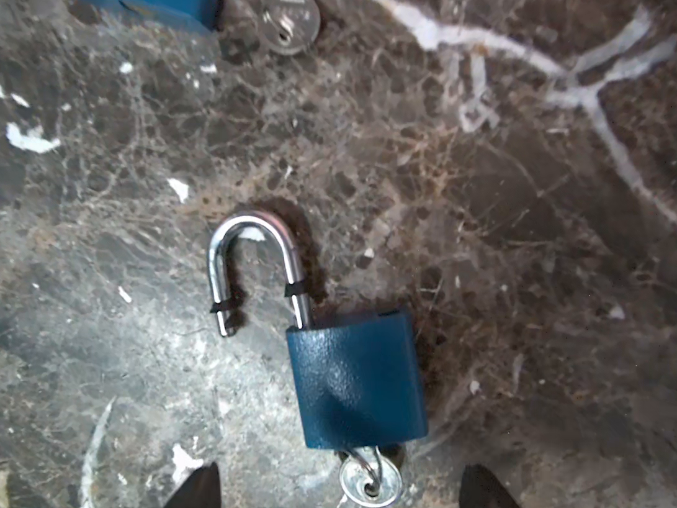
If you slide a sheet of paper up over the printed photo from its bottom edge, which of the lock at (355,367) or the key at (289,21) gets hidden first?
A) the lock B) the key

A

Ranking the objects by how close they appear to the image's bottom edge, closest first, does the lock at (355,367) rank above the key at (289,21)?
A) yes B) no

A

